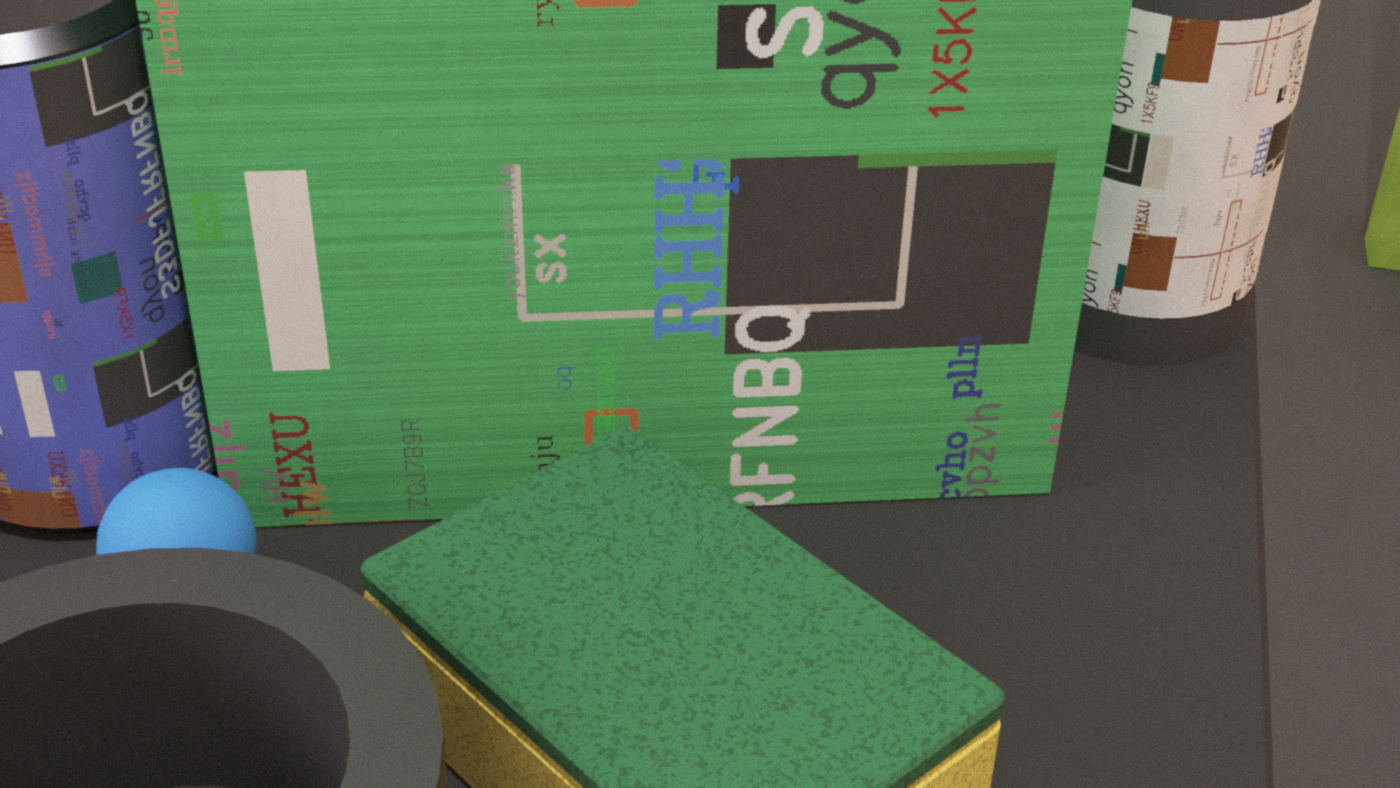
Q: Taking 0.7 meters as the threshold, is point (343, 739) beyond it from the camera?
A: No.
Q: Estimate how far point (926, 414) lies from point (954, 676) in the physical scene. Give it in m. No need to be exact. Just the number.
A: 0.10
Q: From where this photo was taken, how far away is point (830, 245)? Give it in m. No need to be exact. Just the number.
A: 0.39
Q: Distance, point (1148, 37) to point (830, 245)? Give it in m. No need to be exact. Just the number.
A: 0.10
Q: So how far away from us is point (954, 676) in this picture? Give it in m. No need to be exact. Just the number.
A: 0.34
